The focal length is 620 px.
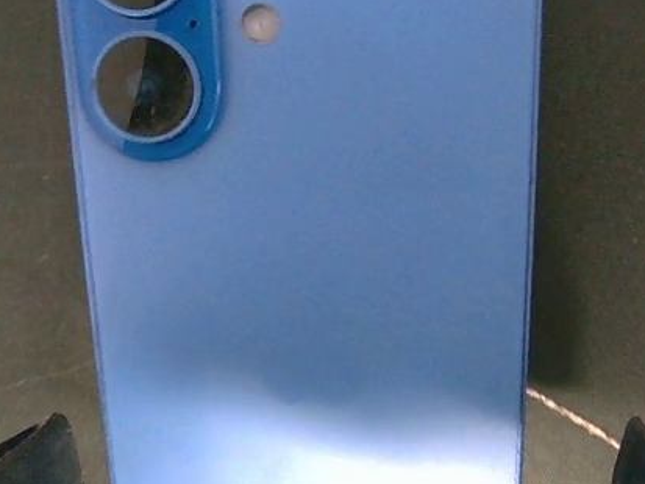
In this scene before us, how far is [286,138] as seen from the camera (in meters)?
0.09

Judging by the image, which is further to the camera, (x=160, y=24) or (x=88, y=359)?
(x=88, y=359)

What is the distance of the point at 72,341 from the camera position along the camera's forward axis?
0.362ft

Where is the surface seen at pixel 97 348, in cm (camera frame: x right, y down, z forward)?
(-3.7, 1.8, 10.3)

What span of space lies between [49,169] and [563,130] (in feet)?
0.28

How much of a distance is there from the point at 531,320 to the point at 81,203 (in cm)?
7.7

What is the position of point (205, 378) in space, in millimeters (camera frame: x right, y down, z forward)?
(-19, 23, 103)

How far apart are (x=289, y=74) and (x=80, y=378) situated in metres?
0.07

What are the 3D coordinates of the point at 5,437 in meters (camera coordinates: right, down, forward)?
(-0.059, 0.036, 0.115)

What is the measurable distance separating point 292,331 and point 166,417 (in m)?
0.03

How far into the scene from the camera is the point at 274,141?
94 millimetres

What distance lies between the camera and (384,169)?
9.4 cm

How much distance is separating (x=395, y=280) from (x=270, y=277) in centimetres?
2.0

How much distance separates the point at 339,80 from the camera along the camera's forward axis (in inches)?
3.62

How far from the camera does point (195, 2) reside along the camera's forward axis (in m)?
0.09

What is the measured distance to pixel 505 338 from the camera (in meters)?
0.10

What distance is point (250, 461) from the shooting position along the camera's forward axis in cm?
10.5

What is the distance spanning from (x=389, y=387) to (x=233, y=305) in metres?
0.03

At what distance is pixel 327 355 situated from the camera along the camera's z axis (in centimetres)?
10.1
